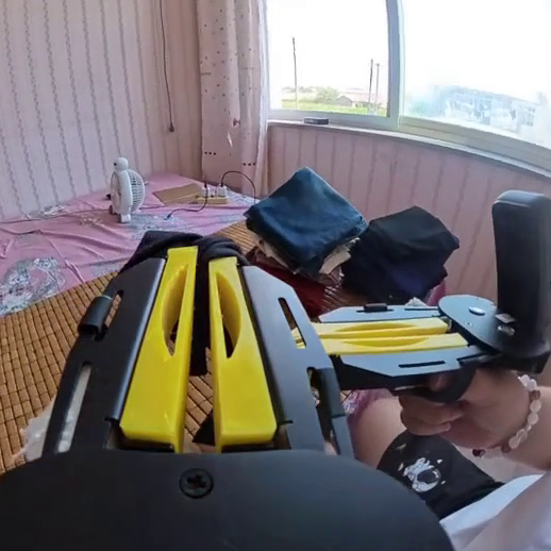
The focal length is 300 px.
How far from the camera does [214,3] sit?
2.151 metres

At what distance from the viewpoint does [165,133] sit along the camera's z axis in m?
2.761

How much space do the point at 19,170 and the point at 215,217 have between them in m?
1.863

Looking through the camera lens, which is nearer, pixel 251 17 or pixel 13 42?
pixel 13 42

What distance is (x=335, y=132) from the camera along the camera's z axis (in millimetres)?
2222

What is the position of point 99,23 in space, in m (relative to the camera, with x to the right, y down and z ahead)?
(-1.459, -2.276, 1.748)

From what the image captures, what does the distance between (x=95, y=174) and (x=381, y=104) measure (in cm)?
267.5

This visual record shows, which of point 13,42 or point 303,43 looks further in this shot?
point 303,43

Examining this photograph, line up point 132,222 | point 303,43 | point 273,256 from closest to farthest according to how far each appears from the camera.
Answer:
point 273,256 → point 132,222 → point 303,43

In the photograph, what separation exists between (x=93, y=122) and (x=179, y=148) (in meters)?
1.004

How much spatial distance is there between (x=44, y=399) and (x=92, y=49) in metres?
2.822

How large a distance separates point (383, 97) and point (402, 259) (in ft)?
5.876

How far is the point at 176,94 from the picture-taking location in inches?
104.34

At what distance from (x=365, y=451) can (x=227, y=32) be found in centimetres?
321.6

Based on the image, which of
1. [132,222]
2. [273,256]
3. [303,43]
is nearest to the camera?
[273,256]

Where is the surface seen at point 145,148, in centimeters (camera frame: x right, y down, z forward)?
(-129.6, -130.5, 267.2)

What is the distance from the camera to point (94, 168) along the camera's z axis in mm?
2361

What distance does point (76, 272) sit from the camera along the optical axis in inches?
50.64

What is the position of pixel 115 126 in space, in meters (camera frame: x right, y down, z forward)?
(-1.482, -1.435, 2.340)

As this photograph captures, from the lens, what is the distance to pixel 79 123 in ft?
6.795

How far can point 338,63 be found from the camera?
2.225 m

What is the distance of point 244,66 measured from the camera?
2.365 meters
